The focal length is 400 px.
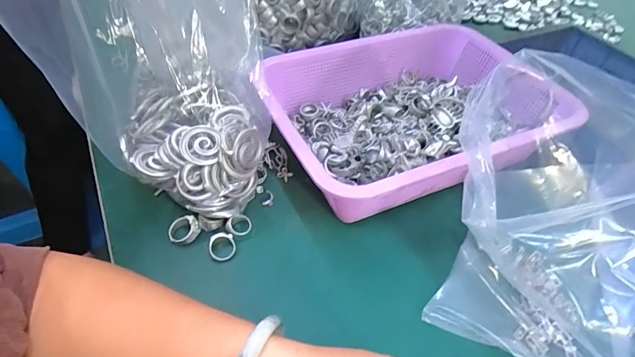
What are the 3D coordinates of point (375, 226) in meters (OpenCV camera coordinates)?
(0.057, 0.047, 0.390)

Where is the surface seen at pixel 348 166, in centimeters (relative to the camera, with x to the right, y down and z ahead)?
(3.1, -1.2, 39.5)

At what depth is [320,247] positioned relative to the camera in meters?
0.374

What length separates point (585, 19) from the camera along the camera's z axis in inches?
28.08

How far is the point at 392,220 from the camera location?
1.294ft

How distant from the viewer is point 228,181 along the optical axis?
1.183 ft

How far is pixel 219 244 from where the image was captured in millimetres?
362

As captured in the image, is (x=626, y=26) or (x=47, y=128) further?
(x=47, y=128)

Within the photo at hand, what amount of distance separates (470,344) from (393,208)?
5.53 inches

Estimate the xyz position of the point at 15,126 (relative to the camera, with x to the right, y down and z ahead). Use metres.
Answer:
(-0.685, -0.119, 0.900)

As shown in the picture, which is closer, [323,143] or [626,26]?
[323,143]

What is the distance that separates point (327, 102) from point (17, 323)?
1.206ft

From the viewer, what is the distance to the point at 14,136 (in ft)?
2.970

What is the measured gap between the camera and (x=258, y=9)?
53.2 centimetres

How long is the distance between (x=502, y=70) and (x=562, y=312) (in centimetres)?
27.1

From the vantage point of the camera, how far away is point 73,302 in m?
0.247

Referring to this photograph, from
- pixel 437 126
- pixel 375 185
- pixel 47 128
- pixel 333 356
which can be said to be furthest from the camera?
pixel 47 128

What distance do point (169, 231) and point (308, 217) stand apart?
0.131 meters

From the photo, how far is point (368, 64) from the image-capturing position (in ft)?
1.619

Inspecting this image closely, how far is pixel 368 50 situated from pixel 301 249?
0.261 meters

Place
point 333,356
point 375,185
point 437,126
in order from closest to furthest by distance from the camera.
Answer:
point 333,356 < point 375,185 < point 437,126

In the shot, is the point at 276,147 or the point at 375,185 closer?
the point at 375,185

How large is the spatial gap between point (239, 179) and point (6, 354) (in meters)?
0.199
